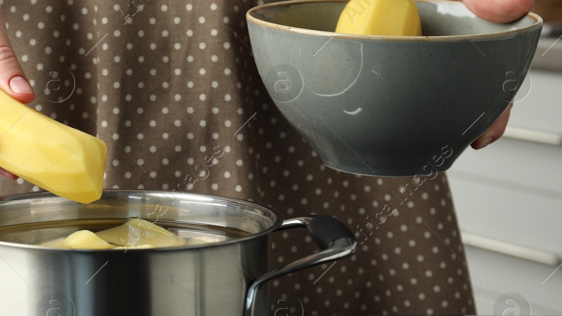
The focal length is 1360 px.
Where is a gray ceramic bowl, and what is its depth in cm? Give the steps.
Position in the image: (389, 83)
Opposite edges: (263, 77), (518, 86)
Size in pixels = √((518 - 263)² + (86 - 77)²) = 255 px
Real size ≈ 15.7 cm
Distance from the camera = focal length × real size / size in pixels = 1360 × 15.7 / 255 = 83.7 cm
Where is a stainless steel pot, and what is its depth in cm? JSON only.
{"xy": [110, 314], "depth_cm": 75.6}
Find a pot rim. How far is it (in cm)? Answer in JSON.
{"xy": [107, 191], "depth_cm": 88.4}
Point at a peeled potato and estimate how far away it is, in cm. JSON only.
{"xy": [36, 142], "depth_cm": 81.6}
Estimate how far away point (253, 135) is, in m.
1.07
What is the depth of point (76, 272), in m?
0.75
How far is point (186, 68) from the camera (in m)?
1.05
